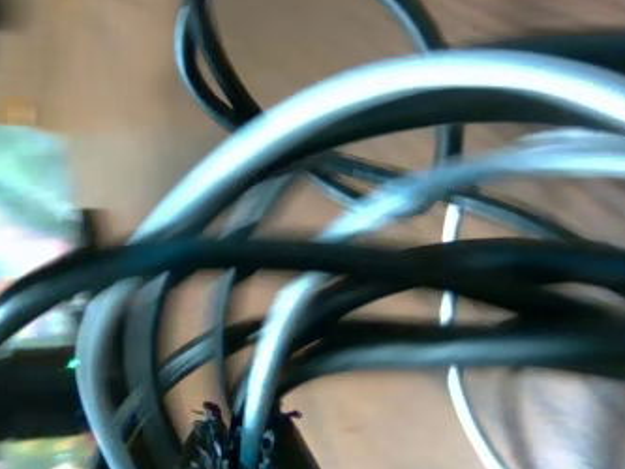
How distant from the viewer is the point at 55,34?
0.793m

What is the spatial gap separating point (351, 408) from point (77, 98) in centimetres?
60.2

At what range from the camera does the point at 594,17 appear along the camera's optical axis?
12.8 cm

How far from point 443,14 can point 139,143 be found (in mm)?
310

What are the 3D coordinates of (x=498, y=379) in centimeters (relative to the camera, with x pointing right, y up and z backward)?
(4.2, -3.3, -14.4)

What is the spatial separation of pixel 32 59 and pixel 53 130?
110 mm

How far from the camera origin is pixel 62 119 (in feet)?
2.587

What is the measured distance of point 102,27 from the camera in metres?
0.558

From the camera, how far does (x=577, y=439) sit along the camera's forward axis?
127mm

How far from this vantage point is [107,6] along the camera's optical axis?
53.3 centimetres

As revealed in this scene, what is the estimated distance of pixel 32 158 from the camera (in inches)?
35.01

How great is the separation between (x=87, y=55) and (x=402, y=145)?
55.1cm

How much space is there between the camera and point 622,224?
0.122m

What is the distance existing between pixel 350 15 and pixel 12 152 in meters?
0.818

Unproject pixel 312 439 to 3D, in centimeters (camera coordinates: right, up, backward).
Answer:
(0.0, -7.2, -21.2)

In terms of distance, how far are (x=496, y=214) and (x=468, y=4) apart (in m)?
0.053

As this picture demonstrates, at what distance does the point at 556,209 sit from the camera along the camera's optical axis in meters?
0.134

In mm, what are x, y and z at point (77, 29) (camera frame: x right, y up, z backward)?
(-272, 239, -681)
